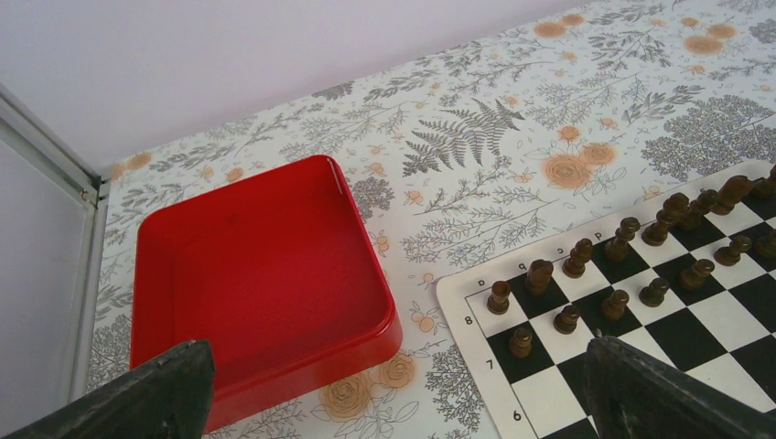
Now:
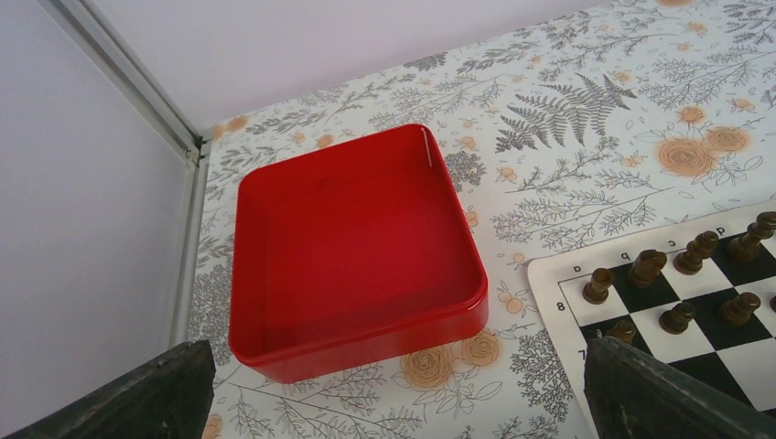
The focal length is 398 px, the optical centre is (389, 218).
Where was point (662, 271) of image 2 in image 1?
[553, 277]
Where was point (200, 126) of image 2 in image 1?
[98, 165]
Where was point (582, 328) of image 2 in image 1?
[488, 339]
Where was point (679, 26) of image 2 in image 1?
[555, 55]
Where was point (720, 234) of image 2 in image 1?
[597, 239]
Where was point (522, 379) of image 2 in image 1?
[437, 395]
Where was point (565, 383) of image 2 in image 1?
[476, 394]
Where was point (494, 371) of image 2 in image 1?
[411, 391]
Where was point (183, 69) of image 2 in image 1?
[71, 107]
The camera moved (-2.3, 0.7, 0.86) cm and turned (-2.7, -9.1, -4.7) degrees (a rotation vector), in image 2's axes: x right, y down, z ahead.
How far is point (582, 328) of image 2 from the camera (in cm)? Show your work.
Match in image 1: (488, 339)
Lens distortion: small
Corrected for the turn = (488, 339) rotated by (2.7, 9.1, 4.7) degrees = (546, 335)
Parallax in x = 546 - 582 = -36 px
Pixels from centre = 546 - 389 = 157 px
Depth = (focal length * move right - pixels from centre * move ahead) / parallax = (398 * (-2.3) - 157 * 0.86) / (-36) = (-915.4 - 135.02) / (-36) = -1050.42 / (-36) = 29.2 cm
